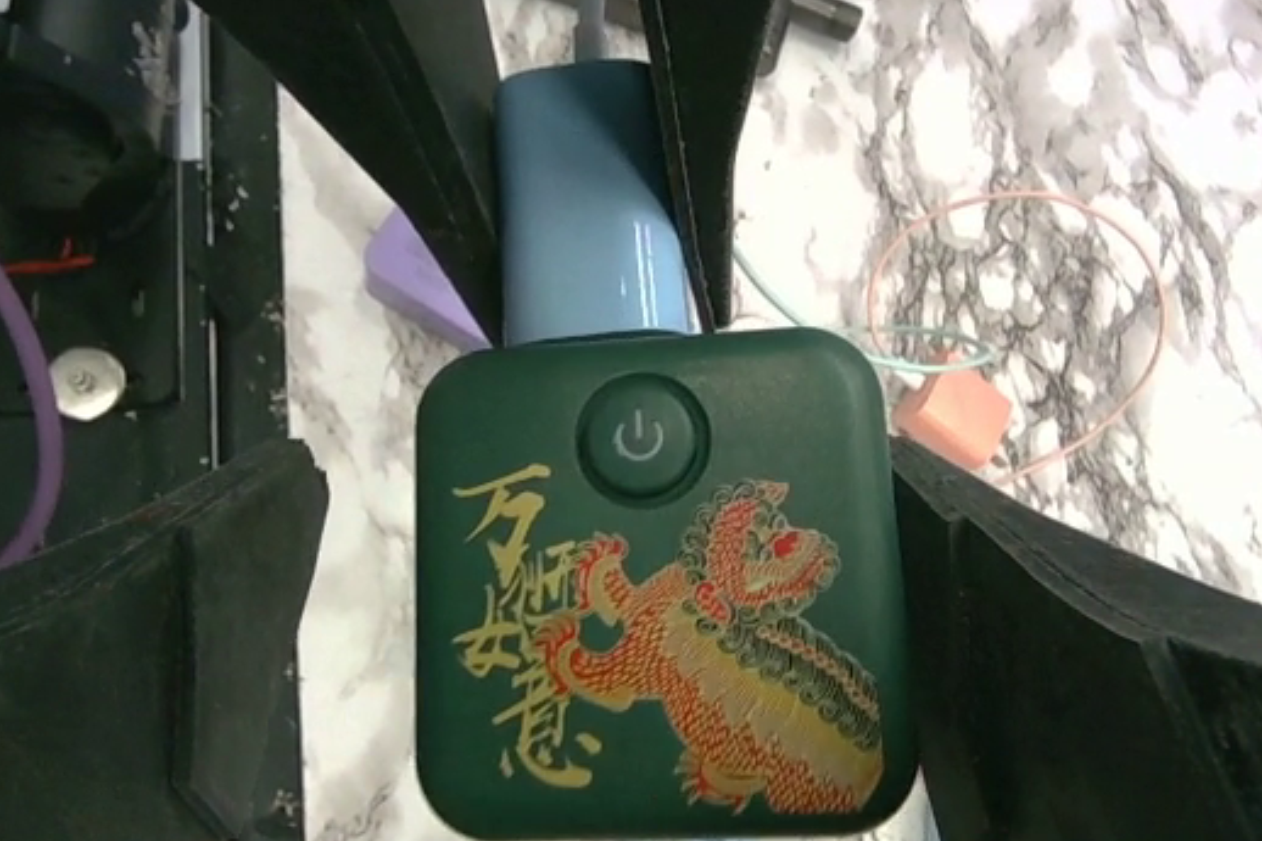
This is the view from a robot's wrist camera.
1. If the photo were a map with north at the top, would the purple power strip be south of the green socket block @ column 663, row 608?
No.
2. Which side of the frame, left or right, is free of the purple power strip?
Right.
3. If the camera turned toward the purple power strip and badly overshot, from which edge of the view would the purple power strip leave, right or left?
Right.
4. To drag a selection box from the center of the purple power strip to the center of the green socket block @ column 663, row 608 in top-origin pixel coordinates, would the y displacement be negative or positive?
Positive.
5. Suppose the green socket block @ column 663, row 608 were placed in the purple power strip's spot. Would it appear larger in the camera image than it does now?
No.
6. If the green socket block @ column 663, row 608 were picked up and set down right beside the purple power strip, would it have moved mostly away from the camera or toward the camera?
Away from the camera.
